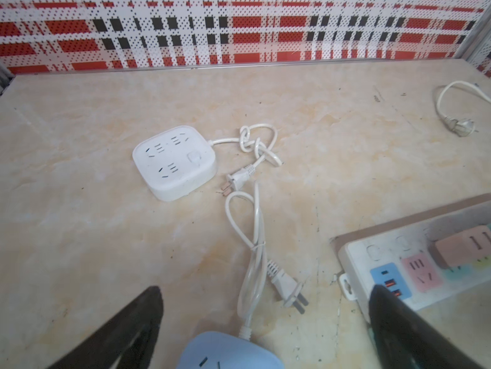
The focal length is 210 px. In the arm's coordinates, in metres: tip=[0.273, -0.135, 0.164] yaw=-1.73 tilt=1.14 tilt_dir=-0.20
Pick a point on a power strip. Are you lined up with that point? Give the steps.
Power strip: pixel (389, 259)
Where the gripper would land if it went straight down: (252, 332)
Error right in the picture ~ 0.154 m
Error up in the picture ~ 0.062 m
Picture right, in the arm's axes = (cos(yaw), sin(yaw)) = (cos(-1.73), sin(-1.73)) = (-0.159, -0.987)
Picture up, in the arm's axes = (-sin(yaw), cos(yaw)) = (0.987, -0.159)
Move = error right * picture right + error up * picture up = 0.154 * (-0.159, -0.987) + 0.062 * (0.987, -0.159) = (0.037, -0.162) m
Goal = tip + move = (0.273, -0.135) + (0.037, -0.162) = (0.310, -0.297) m
Length of the move = sqrt(0.037**2 + (-0.162)**2) = 0.166 m
Lined up (within 0.02 m)? 0.166 >= 0.02, so no
